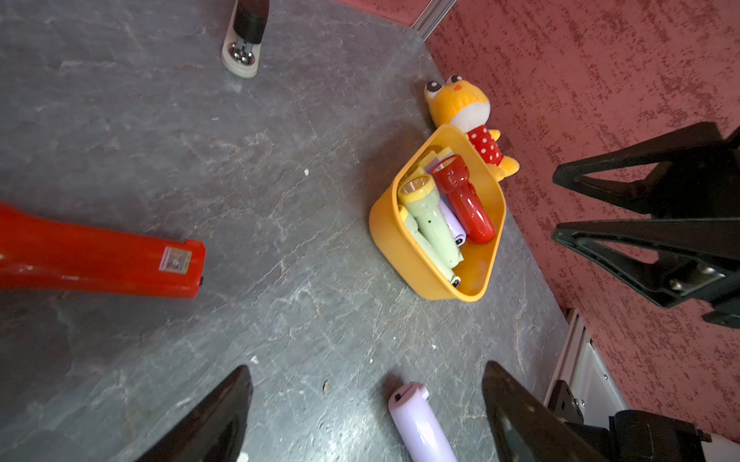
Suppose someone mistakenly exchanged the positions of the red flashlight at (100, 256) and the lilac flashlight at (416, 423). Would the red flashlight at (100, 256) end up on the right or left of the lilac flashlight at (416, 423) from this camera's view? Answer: Right.
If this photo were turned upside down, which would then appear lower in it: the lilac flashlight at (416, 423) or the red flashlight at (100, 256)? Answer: The red flashlight.
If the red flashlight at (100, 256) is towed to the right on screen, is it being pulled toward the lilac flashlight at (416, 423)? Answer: Yes.
